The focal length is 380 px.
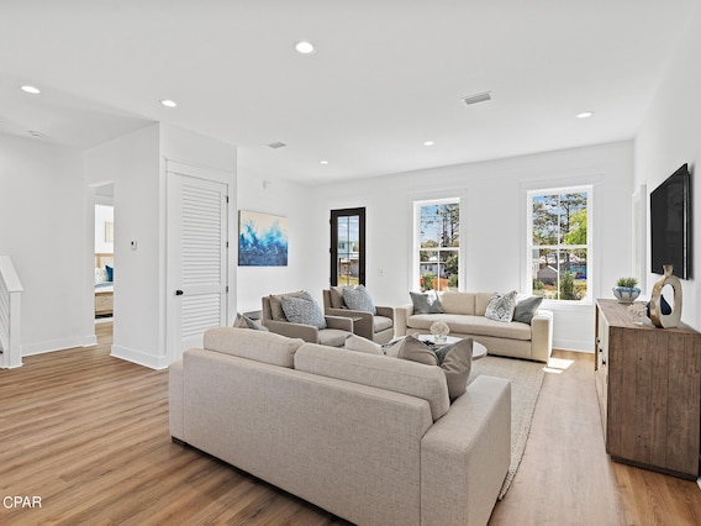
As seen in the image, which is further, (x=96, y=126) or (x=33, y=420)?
(x=96, y=126)

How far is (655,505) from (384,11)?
3089 mm

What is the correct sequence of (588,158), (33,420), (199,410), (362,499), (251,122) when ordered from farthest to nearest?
(588,158) > (251,122) > (33,420) > (199,410) > (362,499)

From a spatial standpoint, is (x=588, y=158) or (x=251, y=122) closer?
(x=251, y=122)

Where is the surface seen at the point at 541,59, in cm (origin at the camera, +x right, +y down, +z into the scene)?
(141, -150, 282)

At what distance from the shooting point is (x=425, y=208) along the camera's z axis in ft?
21.0

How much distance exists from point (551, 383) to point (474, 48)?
10.4 feet

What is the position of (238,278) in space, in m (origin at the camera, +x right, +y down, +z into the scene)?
(-1.81, 0.25, 6.14)

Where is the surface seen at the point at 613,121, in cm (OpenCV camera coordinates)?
(281, -151, 407)

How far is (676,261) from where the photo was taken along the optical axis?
251 cm

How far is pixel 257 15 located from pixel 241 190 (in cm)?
407

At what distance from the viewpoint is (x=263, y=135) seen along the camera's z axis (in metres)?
4.57

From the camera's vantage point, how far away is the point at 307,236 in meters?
7.59

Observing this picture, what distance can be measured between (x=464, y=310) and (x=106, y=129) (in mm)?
5121

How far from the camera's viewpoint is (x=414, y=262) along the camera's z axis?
640 centimetres

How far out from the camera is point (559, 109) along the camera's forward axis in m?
3.75

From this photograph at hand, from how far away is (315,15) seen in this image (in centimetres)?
232

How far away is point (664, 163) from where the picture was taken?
301cm

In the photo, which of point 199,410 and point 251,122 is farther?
point 251,122

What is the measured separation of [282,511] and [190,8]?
2833mm

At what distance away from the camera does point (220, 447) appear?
87.7 inches

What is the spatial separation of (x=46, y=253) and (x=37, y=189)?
0.84 meters

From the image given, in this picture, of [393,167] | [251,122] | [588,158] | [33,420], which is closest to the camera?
[33,420]
